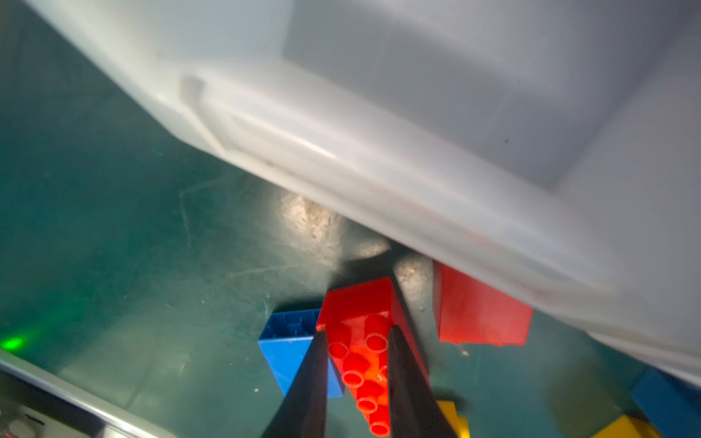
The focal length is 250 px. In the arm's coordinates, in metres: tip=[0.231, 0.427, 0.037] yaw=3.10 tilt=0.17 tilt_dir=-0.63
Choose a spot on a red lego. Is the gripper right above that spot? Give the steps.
Red lego: pixel (361, 309)
Going straight down, the gripper lands at: (348, 347)
Offset right in the image ≈ 0.004 m
Offset up in the image ≈ 0.014 m
Image right, in the arm's axes = (cos(yaw), sin(yaw)) = (cos(3.10), sin(3.10)) = (-0.999, 0.042)
Image up, in the arm's axes = (-sin(yaw), cos(yaw)) = (-0.042, -0.999)
Move = offset right × image right + offset up × image up = 0.004 × (-0.999, 0.042) + 0.014 × (-0.042, -0.999) = (-0.005, -0.014) m
New position = tip + move = (0.231, 0.427) + (-0.005, -0.014) = (0.226, 0.413) m
Distance to move = √((-0.005)² + (-0.014)²) = 0.015 m
Lined up (within 0.02 m)? 0.015 < 0.02, so yes
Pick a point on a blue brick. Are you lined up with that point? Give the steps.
Blue brick: pixel (290, 327)
Going straight down, the gripper lands at: (348, 347)
Offset right in the image ≈ -0.028 m
Offset up in the image ≈ -0.007 m (as if seen from straight overhead; perspective puts the point's pixel above the landing spot)
Image right, in the arm's axes = (cos(yaw), sin(yaw)) = (cos(3.10), sin(3.10)) = (-0.999, 0.042)
Image up, in the arm's axes = (-sin(yaw), cos(yaw)) = (-0.042, -0.999)
Move = offset right × image right + offset up × image up = -0.028 × (-0.999, 0.042) + (-0.007) × (-0.042, -0.999) = (0.028, 0.006) m
New position = tip + move = (0.231, 0.427) + (0.028, 0.006) = (0.259, 0.433) m
Distance to move = √(0.028² + 0.006²) = 0.029 m
Lined up (within 0.02 m)? 0.029 ≥ 0.02, so no
